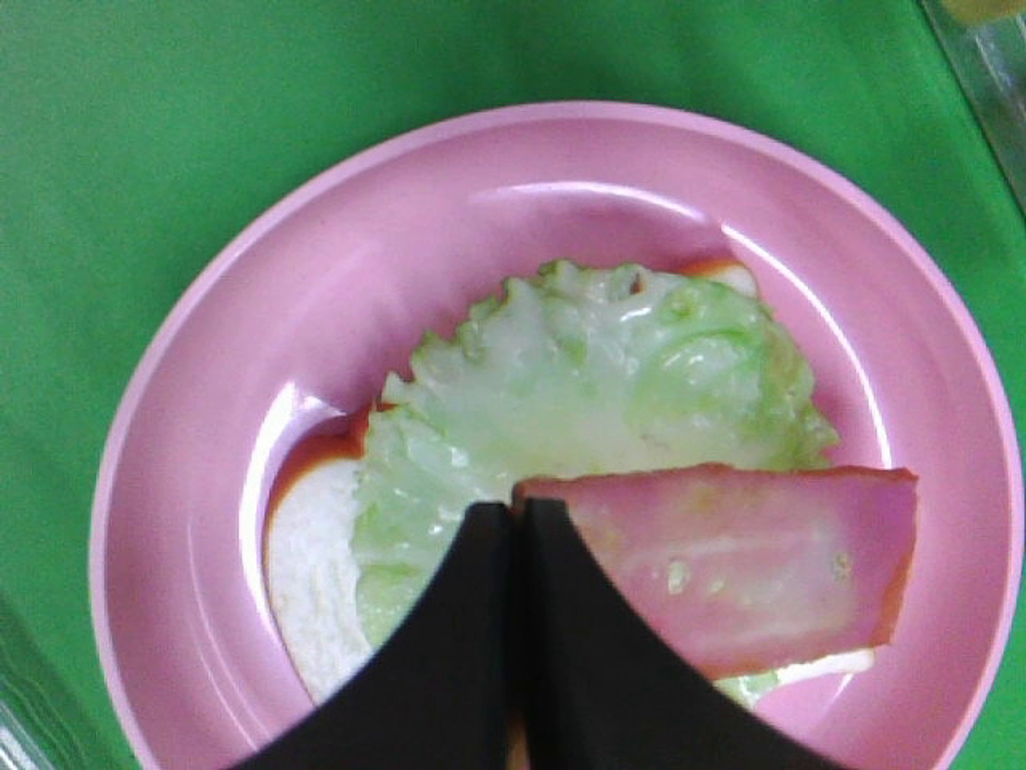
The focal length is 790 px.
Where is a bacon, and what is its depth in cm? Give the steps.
Location: (760, 570)
Edges: (713, 465), (731, 674)
Apparent span = √((731 - 713)² + (674 - 465)²) = 210 px
Real span ≈ 3.7 cm
Distance = focal length · real span / apparent span = 790 · 3.7 / 210 = 13.9 cm
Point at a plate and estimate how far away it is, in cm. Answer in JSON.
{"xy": [315, 303], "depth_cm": 18.4}
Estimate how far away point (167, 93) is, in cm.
18.9
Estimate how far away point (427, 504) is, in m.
0.18
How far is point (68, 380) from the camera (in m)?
0.19
